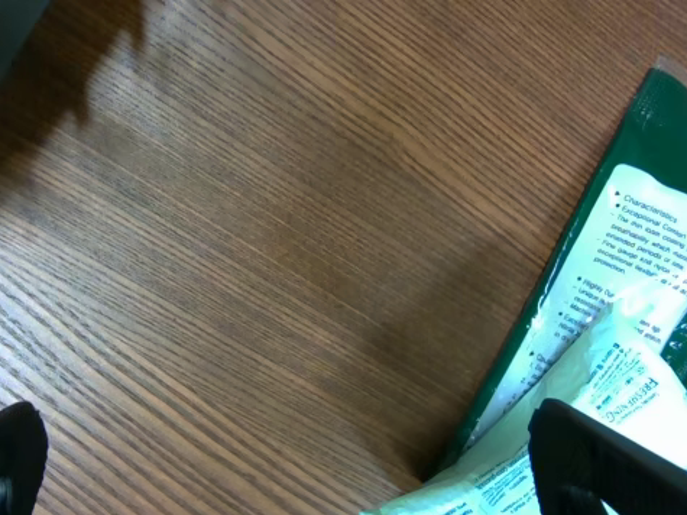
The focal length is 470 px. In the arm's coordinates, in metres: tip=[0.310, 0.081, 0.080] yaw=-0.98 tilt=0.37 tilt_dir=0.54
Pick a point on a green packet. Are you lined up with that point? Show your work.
Green packet: pixel (654, 232)
Going straight down, the gripper lands at: (283, 326)
Offset right in the picture ≈ 0.139 m
Offset up in the picture ≈ 0.040 m
Picture right, in the arm's axes = (cos(yaw), sin(yaw)) = (cos(-0.98), sin(-0.98)) = (0.557, -0.830)
Picture up, in the arm's axes = (-sin(yaw), cos(yaw)) = (0.830, 0.557)
Move = offset right · picture right + offset up · picture up = 0.139 · (0.557, -0.830) + 0.040 · (0.830, 0.557) = (0.111, -0.093) m
New position = tip + move = (0.310, 0.081) + (0.111, -0.093) = (0.421, -0.012) m
Length of the move = √(0.111² + (-0.093)²) = 0.145 m
Lined up (within 0.02 m)? 0.145 ≥ 0.02, so no
